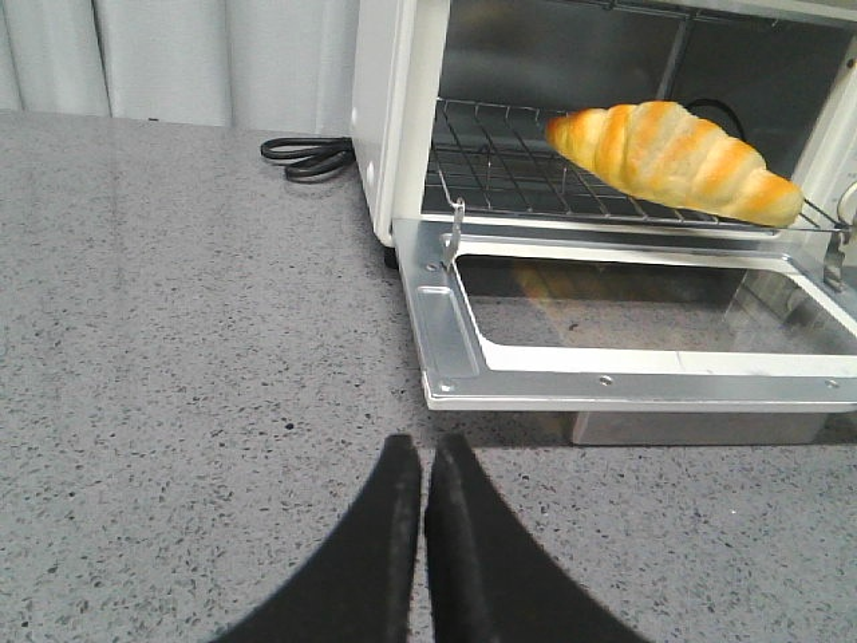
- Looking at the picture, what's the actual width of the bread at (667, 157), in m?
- About 0.053 meters
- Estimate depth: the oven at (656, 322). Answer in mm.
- About 415 millimeters
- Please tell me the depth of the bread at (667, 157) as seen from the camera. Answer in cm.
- About 37.2 centimeters
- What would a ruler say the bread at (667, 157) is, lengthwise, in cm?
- About 13.9 centimeters
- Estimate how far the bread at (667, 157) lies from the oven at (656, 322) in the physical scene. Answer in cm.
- About 10.5 centimeters
